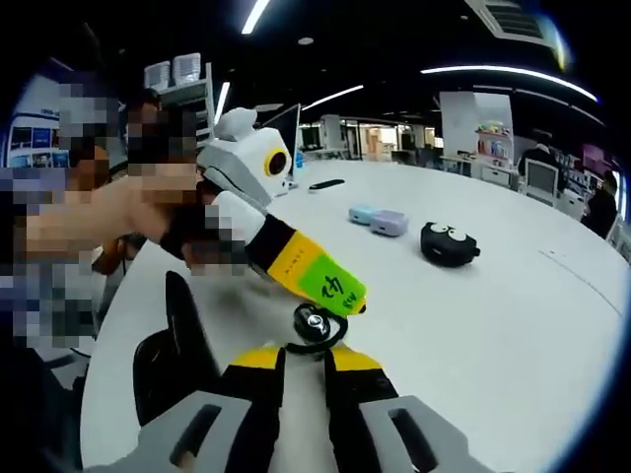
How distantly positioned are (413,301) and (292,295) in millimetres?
108

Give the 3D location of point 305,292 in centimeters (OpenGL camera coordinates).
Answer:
(-0.1, -2.1, -9.9)

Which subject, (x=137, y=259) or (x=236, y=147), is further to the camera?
(x=137, y=259)

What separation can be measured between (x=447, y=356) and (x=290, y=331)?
11.6 cm

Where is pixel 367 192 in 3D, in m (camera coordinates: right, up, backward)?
(0.145, 0.140, -0.486)

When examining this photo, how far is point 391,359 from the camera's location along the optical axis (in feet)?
0.373

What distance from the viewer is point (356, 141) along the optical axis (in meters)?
4.745

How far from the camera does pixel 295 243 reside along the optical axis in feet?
0.337

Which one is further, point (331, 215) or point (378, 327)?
point (331, 215)

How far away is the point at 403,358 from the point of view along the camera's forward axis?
0.369ft

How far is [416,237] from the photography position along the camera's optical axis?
10.06 inches

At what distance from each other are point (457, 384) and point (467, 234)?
0.817 ft

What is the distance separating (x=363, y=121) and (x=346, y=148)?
0.877 metres

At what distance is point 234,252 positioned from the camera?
111 mm

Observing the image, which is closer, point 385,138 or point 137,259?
point 137,259

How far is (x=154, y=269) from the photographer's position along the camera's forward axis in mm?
256

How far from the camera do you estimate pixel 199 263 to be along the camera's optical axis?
0.136 meters

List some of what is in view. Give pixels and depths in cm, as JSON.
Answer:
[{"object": "blue case", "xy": [360, 214], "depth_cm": 30.6}, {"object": "purple case", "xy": [388, 224], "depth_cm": 25.8}]
